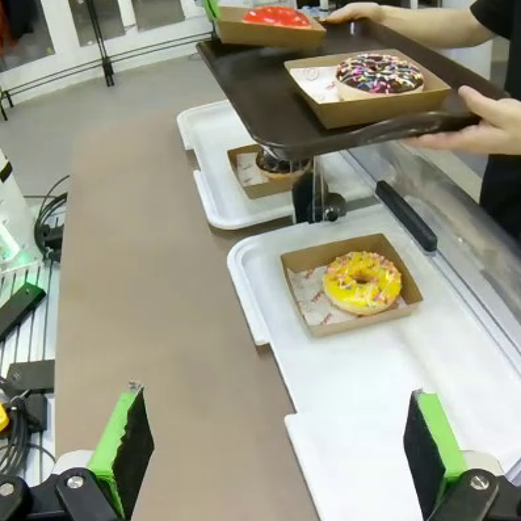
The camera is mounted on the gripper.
Q1. If a marble started at the sprinkled donut at pixel 379,74 and rolled straight toward the right edge of the photo, would it cross the photo's centre line? Format: JSON
A1. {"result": "no"}

Q2. To get rid of the yellow donut at pixel 362,282 with a single half-width crop, which side should I cut away, left or right? Format: JSON
A2. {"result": "right"}

Q3. Trimming the image upward from its lower edge, which of the yellow donut at pixel 362,282 or the sprinkled donut at pixel 379,74 is the last to be trimmed off? Format: JSON
A3. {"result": "the sprinkled donut"}

Q4. Which image half, right or left, should the arm drop a lid in so it shares a side with the yellow donut at pixel 362,282? Format: JSON
A4. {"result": "right"}

